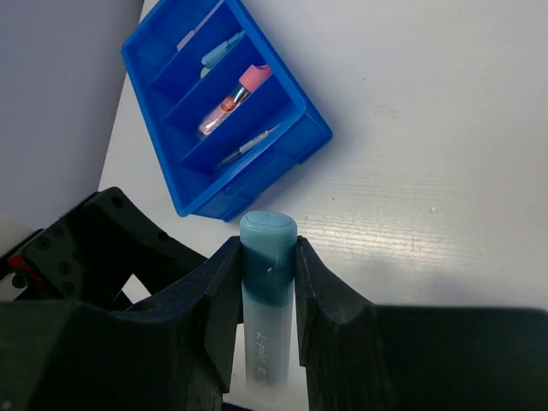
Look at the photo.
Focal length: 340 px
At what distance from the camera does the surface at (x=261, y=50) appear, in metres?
I'd estimate 0.378 m.
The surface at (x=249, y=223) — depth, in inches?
Around 5.2 in.
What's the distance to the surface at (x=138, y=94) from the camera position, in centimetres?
The depth is 49.0 cm.
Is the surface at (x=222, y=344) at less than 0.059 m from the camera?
no
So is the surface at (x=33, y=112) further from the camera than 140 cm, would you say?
no
